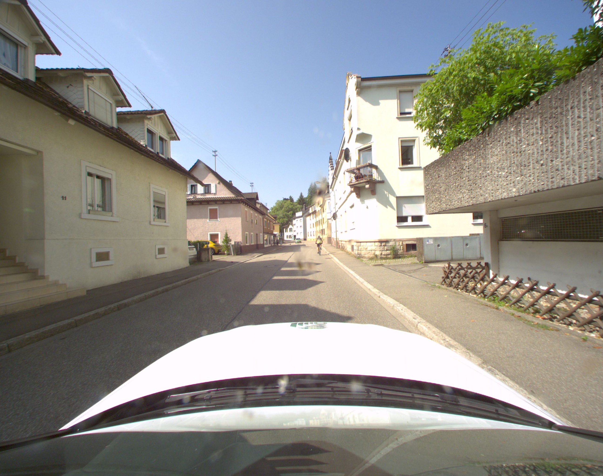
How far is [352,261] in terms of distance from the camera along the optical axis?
13.5 metres

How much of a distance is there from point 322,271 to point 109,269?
803 centimetres

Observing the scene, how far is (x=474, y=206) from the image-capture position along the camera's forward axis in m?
5.20

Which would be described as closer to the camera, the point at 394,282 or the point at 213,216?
the point at 394,282

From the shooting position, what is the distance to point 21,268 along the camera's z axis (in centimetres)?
594

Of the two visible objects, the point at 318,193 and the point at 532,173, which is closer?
the point at 532,173

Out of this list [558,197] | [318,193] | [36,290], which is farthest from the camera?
[318,193]

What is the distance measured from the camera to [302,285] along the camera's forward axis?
24.0 ft

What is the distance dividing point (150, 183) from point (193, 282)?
16.4ft

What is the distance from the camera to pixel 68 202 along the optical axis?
6724mm

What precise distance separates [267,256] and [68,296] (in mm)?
15865

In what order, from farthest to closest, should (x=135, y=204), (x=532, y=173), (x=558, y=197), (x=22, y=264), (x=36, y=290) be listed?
(x=135, y=204) > (x=22, y=264) > (x=36, y=290) > (x=558, y=197) > (x=532, y=173)

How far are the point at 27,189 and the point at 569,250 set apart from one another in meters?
12.9

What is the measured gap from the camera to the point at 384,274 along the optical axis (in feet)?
27.7

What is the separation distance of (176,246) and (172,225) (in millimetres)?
1153

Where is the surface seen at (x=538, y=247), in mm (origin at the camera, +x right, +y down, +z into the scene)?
(5124, 245, 4963)

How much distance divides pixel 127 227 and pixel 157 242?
1.82 metres

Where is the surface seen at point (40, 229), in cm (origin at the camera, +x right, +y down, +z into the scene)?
(-723, -19, 615)

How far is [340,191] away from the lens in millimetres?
24462

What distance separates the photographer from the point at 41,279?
5.98 m

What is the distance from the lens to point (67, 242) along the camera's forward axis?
663 centimetres

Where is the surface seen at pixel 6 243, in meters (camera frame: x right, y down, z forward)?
(-8.08, 0.19, 6.09)
